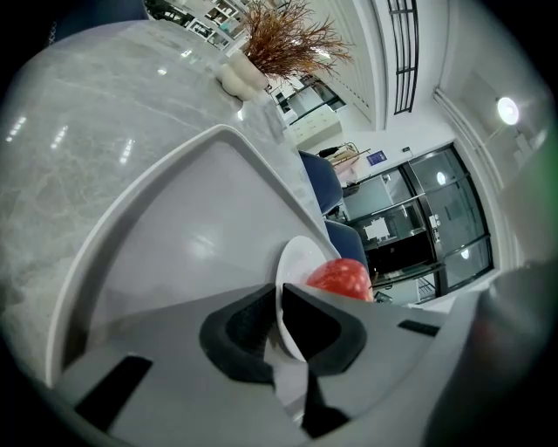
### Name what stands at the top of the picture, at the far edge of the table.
It is a pale vase holding reddish-brown dried branches.

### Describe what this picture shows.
A fisheye view from a gripper shows its black-tipped fingers at a white plate, with a round red object nearby, over a grey tray on a marbled table in a bright room with blue chairs and glass doors.

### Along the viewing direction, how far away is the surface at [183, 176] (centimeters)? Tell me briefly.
Maybe 9.4 cm.

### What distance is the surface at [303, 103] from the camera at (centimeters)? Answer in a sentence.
The depth is 396.7 cm.

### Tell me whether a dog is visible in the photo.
No, there is no dog visible in the photo.

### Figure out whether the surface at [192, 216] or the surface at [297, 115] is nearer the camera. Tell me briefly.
Closer: the surface at [192, 216]

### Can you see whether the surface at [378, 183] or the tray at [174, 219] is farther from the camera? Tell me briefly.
Looks like the surface at [378, 183].

